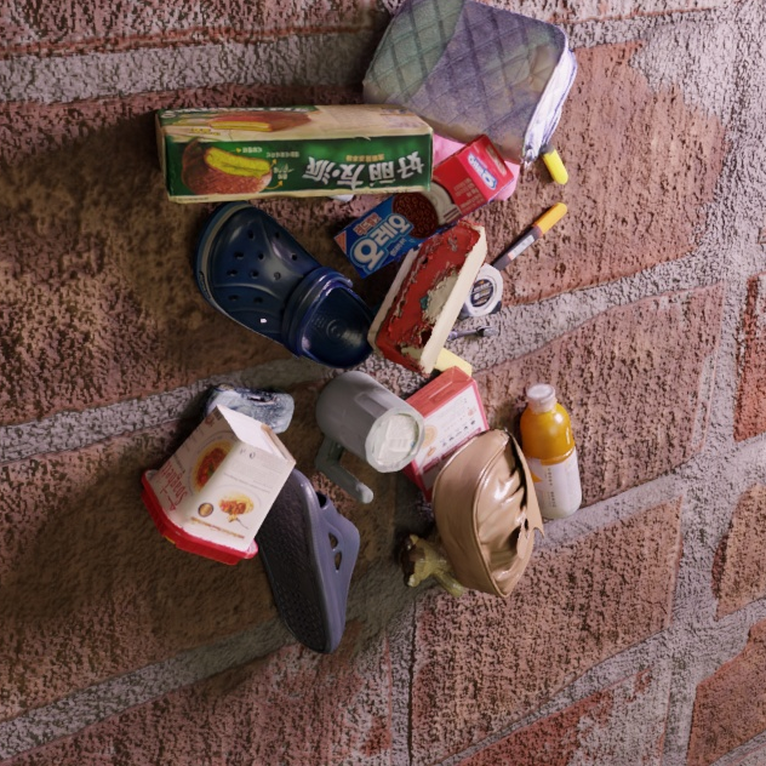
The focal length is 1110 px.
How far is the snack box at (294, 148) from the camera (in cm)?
101.8
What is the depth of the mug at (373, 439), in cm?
122.9
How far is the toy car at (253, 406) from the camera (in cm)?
117.3
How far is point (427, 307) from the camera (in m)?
1.159
